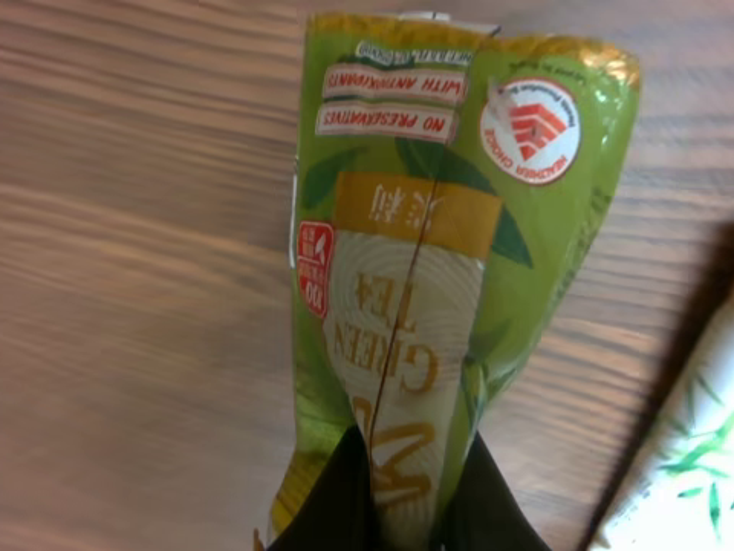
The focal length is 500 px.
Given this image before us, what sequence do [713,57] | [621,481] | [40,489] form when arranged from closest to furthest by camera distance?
[713,57]
[621,481]
[40,489]

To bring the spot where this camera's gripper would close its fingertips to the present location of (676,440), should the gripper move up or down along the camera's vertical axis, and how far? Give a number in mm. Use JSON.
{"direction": "down", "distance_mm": 20}

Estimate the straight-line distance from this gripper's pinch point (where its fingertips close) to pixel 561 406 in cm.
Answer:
11.3

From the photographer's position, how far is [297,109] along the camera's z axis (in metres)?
0.178

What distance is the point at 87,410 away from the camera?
0.227m

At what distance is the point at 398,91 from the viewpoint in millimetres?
62

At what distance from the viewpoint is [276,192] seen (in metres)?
0.187

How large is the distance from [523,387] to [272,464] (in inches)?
4.34

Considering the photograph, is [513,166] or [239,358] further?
[239,358]

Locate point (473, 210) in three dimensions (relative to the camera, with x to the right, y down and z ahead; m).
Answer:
(0.012, -0.007, 0.057)

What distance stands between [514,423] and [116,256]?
171 millimetres

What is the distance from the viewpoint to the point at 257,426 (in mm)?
211

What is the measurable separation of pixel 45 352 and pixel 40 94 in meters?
0.108

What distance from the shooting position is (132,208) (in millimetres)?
200

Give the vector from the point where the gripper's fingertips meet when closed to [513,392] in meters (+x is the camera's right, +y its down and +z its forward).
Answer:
(0.051, 0.010, 0.091)

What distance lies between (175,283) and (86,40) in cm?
9.5

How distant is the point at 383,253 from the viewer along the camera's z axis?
0.198ft

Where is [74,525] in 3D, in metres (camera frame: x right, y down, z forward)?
(-0.140, 0.120, 0.244)

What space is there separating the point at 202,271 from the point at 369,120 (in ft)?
0.501

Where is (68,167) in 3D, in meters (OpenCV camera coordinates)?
(-0.117, -0.042, 0.202)

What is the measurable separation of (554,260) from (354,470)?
0.042 meters

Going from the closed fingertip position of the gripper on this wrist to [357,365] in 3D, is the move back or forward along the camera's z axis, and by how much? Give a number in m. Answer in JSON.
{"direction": "back", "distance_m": 0.033}

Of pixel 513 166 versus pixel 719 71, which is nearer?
pixel 513 166

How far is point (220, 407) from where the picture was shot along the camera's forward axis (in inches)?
8.38

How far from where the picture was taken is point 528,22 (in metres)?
0.157

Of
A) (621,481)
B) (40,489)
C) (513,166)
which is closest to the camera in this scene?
(513,166)

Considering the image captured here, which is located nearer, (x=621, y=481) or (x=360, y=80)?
(x=360, y=80)
